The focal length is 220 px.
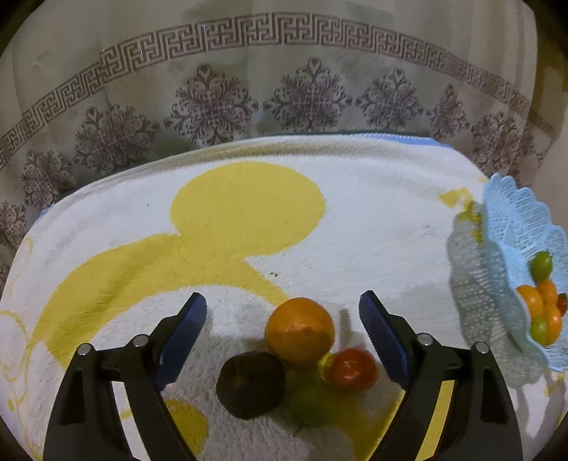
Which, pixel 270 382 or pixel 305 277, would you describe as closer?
pixel 270 382

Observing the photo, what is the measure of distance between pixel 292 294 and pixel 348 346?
52 mm

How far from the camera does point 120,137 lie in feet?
0.827

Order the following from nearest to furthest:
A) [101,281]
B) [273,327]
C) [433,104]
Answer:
[273,327], [101,281], [433,104]

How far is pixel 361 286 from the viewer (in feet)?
0.488

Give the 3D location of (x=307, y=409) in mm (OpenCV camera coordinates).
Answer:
(14, 104, 98)

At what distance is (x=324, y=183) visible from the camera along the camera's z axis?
22.5cm

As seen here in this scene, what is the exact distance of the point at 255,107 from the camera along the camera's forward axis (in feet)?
0.958

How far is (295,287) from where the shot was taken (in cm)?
14.9

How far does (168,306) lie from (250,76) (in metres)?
0.295

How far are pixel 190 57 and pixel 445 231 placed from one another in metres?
0.360

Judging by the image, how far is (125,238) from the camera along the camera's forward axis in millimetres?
173

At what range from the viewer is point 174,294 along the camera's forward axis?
142 mm

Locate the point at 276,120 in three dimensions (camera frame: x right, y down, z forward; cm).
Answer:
(-1.2, -16.9, 31.1)

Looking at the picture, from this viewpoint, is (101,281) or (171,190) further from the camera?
(171,190)

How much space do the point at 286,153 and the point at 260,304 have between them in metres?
0.187

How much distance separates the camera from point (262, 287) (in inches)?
5.85

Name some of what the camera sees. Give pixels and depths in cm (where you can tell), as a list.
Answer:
- red tomato (353, 369): 9.5 cm
- patterned curtain (285, 67): 24.6 cm
- dark brown fruit (249, 389): 9.0 cm
- blurred green tomato (308, 401): 10.2 cm
- blue lattice basket (502, 248)
